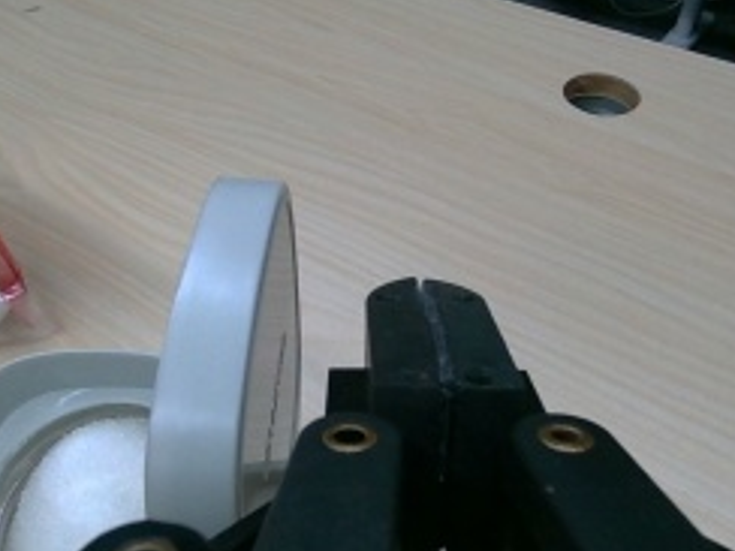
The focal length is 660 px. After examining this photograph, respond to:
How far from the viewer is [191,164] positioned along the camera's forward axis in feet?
1.318

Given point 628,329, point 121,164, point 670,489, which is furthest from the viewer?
point 121,164

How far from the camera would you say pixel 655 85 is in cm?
43.7

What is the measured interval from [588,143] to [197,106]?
25.4 cm

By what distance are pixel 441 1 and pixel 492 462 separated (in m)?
0.510

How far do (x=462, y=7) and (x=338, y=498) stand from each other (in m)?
0.517

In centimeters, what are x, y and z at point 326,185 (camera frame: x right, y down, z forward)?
(-2.4, -5.3, 38.4)

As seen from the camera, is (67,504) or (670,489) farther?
(670,489)

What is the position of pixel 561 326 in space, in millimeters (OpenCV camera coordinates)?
(92, 24, 310)

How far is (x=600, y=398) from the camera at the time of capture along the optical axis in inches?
11.17

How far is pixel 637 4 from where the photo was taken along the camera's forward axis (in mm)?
1710

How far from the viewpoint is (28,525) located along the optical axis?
17.8cm

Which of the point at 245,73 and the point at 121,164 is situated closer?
the point at 121,164

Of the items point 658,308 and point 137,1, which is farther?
point 137,1

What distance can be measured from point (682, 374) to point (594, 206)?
111 mm

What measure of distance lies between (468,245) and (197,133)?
19.3cm

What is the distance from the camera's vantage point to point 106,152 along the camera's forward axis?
0.414 metres

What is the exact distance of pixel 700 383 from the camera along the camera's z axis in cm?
28.7

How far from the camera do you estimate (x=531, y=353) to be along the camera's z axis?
30.1cm

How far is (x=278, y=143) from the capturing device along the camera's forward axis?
1.350 ft

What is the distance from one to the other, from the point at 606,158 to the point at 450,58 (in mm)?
142

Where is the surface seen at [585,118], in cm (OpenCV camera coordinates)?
(13.8, -9.9, 41.5)

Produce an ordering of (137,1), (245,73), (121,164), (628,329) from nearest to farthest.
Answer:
1. (628,329)
2. (121,164)
3. (245,73)
4. (137,1)
